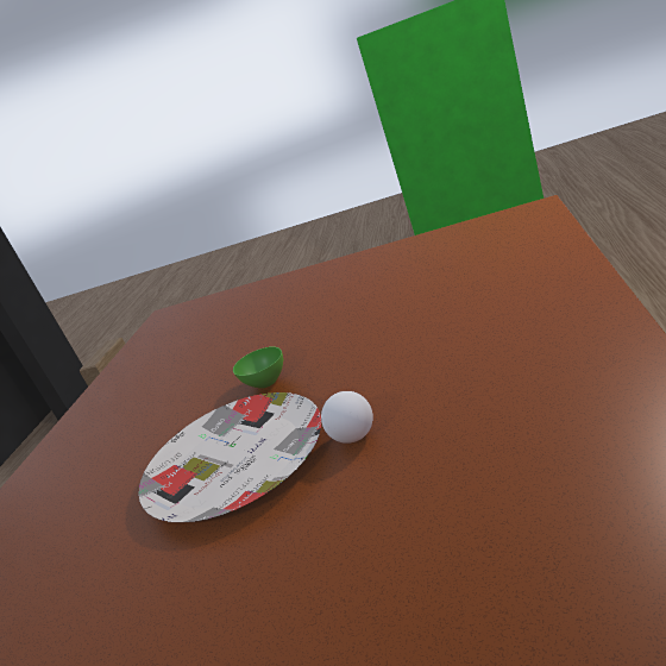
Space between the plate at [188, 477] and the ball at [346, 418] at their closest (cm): 1
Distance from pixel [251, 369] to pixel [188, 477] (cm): 25
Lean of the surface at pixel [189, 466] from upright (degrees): 90
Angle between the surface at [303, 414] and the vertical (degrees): 69
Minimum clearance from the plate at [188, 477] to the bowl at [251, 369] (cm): 3
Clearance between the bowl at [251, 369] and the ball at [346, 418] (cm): 19
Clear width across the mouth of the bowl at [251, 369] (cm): 8
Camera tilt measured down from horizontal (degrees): 24
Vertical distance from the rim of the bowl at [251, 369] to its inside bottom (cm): 4
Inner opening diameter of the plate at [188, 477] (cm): 26
